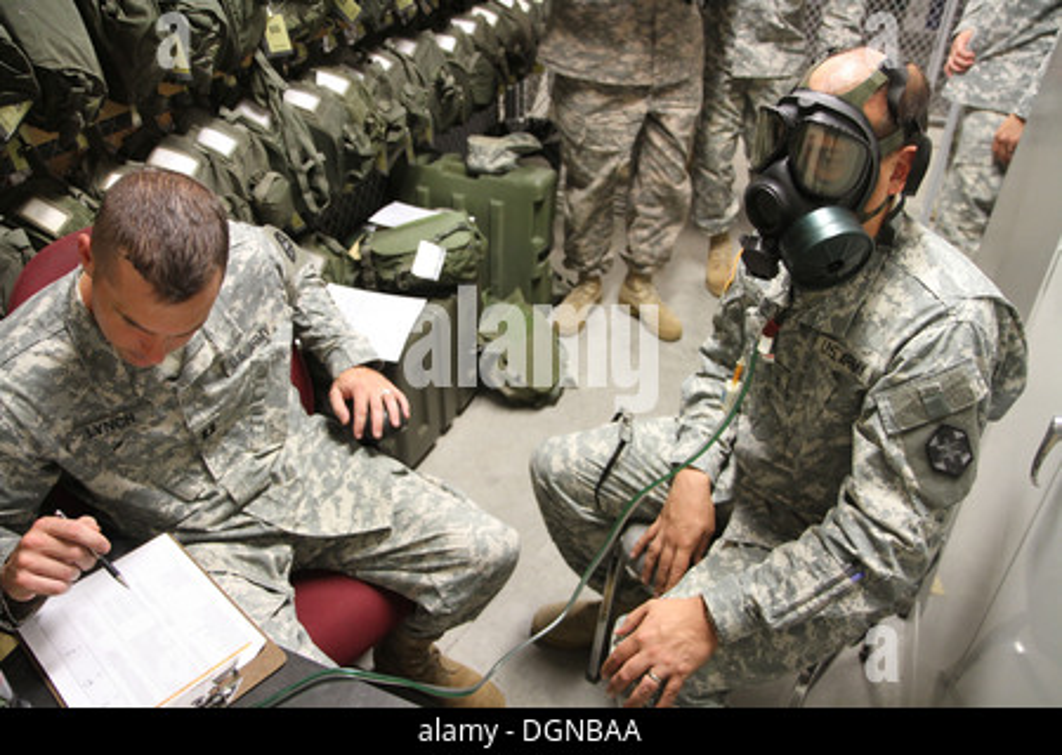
**Please compute the straight-line distance between the tan combat boot near [433, 671] and the clipboard near [149, 638]. A rough figure will do.**
roughly 0.6 m

**Find the distance between the tan combat boot near [433, 671] and the camera. A rough figure will do.**
Around 1.6 m.

**Pick the nearer of the clipboard near [149, 638] and pixel [765, 43].**
the clipboard near [149, 638]

**Need to know the nearer one: the green equipment case near [494, 215] or pixel [145, 38].**
Pixel [145, 38] is nearer.

**Range to pixel [67, 491]? A rough figure will do.**
The depth is 1.3 m.

